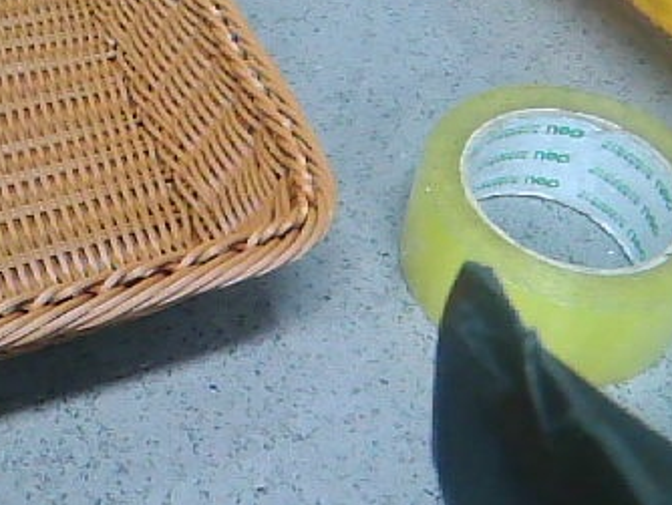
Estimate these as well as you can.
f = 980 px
- the point at column 385, row 411 distance to camera (cm): 36
- the point at column 49, row 9 distance to camera (cm): 46
- the point at column 417, row 485 distance to camera (cm): 34
